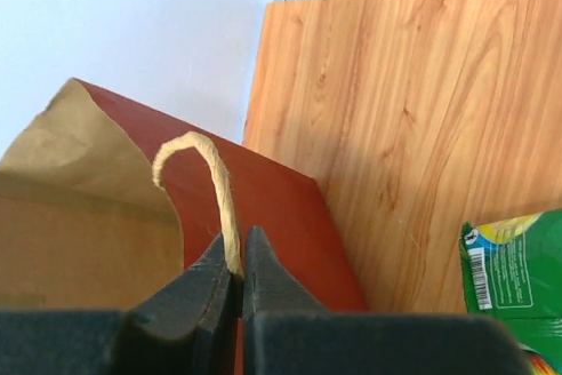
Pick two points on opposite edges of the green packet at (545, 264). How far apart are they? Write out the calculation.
Real span ≈ 5.5 cm
Edge pixels: (545, 213), (546, 315)
Span in the image = √((546 − 545)² + (315 − 213)²) = 102 px
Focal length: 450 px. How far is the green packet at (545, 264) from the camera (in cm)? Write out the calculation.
Depth = focal length × real span / span in the image = 450 × 5.5 / 102 = 24.3 cm
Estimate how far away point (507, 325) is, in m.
0.246
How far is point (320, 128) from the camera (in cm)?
45.8
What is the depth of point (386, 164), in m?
0.376
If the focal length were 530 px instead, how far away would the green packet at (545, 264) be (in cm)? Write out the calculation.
Depth = focal length × real span / span in the image = 530 × 5.5 / 102 = 28.6 cm
